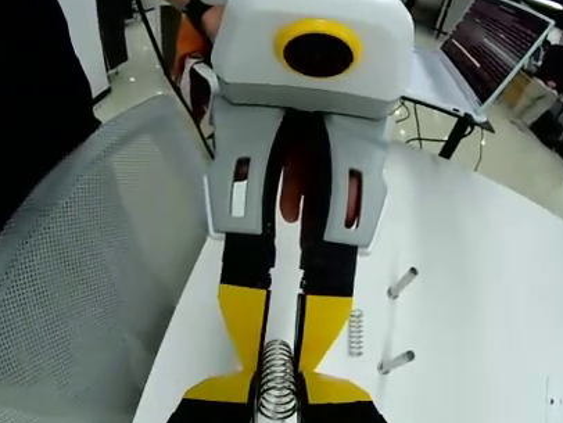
The spot at pixel (314, 253) and the loose spring seen at (357, 330): how much farther off is the second one?
Answer:
Approximately 17.4 cm
